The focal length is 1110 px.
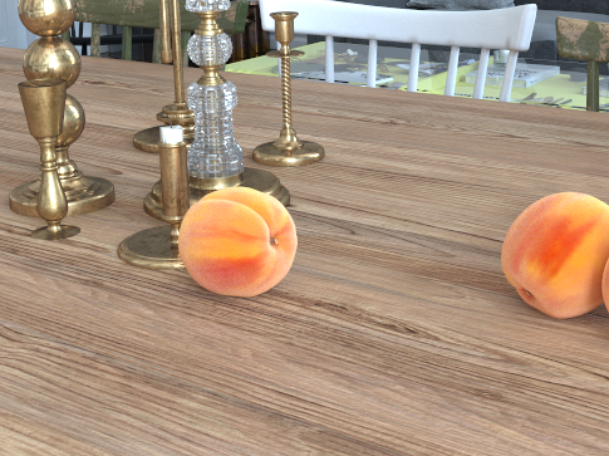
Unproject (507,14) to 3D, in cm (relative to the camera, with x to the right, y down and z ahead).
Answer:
(27, -28, 146)

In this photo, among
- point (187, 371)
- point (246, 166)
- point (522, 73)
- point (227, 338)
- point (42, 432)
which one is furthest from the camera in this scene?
point (522, 73)

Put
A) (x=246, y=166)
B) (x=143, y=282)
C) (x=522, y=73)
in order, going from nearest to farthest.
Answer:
(x=143, y=282) < (x=246, y=166) < (x=522, y=73)

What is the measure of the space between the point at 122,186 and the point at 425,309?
44 cm

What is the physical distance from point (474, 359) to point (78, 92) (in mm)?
1022

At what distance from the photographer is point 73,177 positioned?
3.48 ft

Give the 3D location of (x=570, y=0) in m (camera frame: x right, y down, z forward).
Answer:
(1.16, -0.99, 4.76)

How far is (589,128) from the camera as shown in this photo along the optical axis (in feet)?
4.23

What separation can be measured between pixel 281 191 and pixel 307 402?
0.42 meters

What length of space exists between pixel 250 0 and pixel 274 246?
18.8ft

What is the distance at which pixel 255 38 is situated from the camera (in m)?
6.20

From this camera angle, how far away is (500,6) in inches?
184

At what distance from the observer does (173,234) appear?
931 millimetres

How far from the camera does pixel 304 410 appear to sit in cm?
66

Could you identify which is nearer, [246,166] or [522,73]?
[246,166]

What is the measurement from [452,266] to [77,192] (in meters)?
0.38

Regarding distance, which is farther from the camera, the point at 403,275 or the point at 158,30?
the point at 158,30

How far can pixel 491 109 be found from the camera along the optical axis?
4.58ft

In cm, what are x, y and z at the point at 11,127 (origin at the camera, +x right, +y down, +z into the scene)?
(-37, -13, 140)

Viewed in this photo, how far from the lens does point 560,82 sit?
10.1 metres

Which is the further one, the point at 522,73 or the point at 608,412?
the point at 522,73

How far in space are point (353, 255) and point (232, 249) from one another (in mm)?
149

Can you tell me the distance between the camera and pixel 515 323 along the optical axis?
30.5 inches
